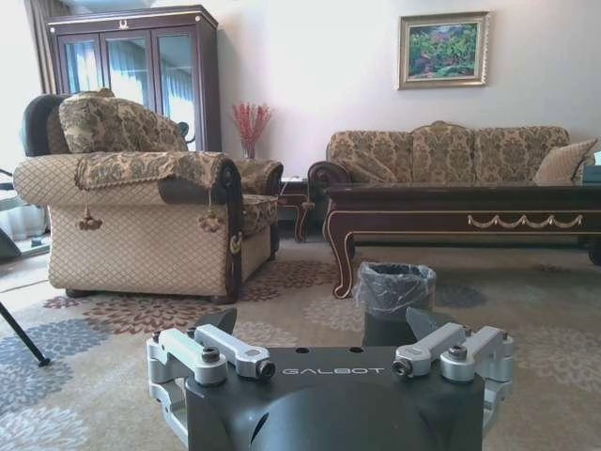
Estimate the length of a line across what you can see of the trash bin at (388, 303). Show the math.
Real span ≈ 20.1 cm
Opposite edges: (364, 303), (432, 303)
Apparent span = 432 - 364 = 68 px
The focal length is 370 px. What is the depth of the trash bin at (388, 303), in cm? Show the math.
Depth = focal length × real span / apparent span = 370 × 20.1 / 68 = 109.4 cm
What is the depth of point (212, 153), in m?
1.473
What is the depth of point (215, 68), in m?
3.666
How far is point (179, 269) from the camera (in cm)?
162.3
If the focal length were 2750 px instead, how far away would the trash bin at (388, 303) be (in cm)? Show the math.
Depth = focal length × real span / apparent span = 2750 × 20.1 / 68 = 812.9 cm
